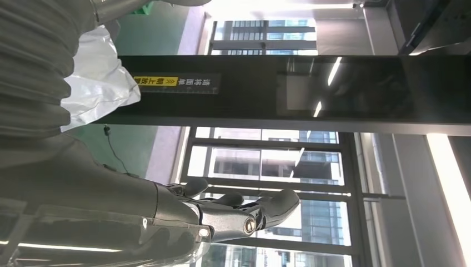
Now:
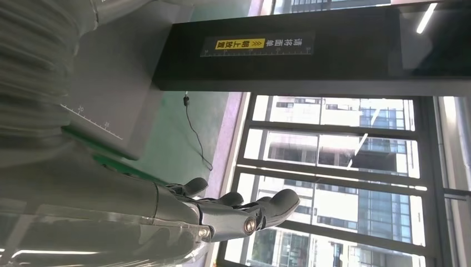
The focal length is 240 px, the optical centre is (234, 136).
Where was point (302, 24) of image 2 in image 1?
[211, 66]
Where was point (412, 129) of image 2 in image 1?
[338, 143]
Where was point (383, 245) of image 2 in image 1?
[319, 249]
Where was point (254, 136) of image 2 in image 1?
[198, 153]
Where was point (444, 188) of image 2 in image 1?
[363, 192]
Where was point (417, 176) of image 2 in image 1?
[342, 184]
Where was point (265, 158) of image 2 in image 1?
[210, 174]
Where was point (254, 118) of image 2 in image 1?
[197, 136]
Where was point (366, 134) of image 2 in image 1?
[303, 148]
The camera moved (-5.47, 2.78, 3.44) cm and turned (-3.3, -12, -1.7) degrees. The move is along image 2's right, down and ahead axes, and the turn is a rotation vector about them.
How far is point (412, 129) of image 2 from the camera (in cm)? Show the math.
In image 1: (338, 143)
Lens distortion: small
With the camera's turn undone = (338, 143) rotated by (3.3, 12, 1.7) degrees = (405, 133)
Shift in x = 405 - 412 = -7 px, too small to triangulate
Depth by eye ≈ 194.1 cm
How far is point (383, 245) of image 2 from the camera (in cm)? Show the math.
In image 1: (319, 249)
Lens distortion: small
With the camera's turn undone = (319, 249) rotated by (3.3, 12, 1.7) degrees = (374, 246)
Shift in x = 374 - 383 = -9 px, too small to triangulate
Depth by eye ≈ 171.2 cm
